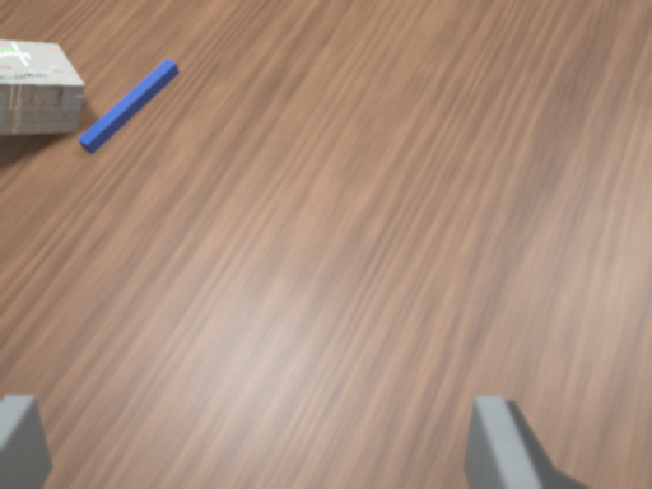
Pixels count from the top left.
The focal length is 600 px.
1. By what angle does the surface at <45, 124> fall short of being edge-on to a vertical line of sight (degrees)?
~0°
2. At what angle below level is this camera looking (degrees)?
~59°
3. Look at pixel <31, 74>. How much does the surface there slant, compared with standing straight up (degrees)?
~58°
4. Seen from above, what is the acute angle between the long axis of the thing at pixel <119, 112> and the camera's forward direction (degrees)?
~37°
